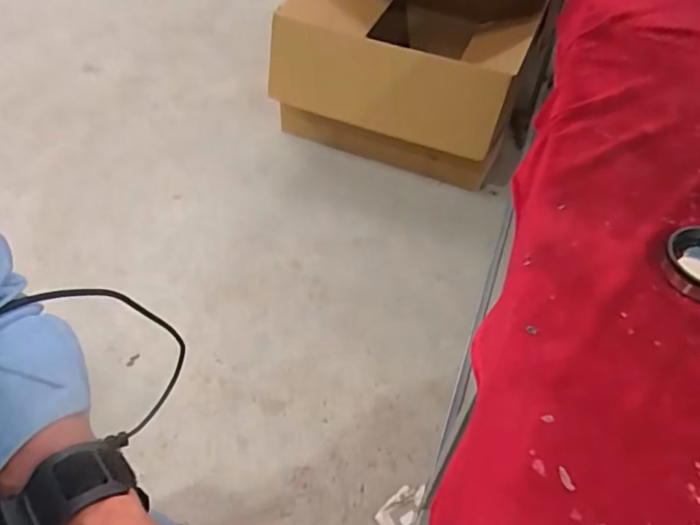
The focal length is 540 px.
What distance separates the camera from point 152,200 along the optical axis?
5.121 feet

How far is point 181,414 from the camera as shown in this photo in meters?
1.102

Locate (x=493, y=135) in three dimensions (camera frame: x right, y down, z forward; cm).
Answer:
(40.7, -36.3, 154.6)

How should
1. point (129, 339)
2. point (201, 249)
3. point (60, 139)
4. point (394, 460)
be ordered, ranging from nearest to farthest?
point (394, 460)
point (129, 339)
point (201, 249)
point (60, 139)

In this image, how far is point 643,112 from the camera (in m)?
0.585

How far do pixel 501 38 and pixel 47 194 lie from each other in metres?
1.410

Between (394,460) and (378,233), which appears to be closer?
(394,460)

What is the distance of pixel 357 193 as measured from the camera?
1.541 metres

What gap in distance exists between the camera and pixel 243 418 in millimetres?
1120

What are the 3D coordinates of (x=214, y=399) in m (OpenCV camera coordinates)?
(-0.287, 0.289, 1.140)

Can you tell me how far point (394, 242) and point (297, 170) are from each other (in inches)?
16.14

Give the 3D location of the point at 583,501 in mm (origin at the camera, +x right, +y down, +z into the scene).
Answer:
(140, 145, 327)

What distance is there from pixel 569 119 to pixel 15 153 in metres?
1.594

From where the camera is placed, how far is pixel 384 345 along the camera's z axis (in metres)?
1.265

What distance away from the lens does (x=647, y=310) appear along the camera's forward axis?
42.4 centimetres

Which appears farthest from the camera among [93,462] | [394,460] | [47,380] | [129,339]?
[129,339]

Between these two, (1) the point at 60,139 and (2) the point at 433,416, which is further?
(1) the point at 60,139

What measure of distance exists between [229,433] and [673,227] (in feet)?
2.943

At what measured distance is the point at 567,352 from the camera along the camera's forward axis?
395 millimetres

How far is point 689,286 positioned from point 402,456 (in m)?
0.764

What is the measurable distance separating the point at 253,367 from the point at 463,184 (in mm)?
864

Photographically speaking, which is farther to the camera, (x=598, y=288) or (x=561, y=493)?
(x=598, y=288)

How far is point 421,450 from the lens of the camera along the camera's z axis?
3.599 feet
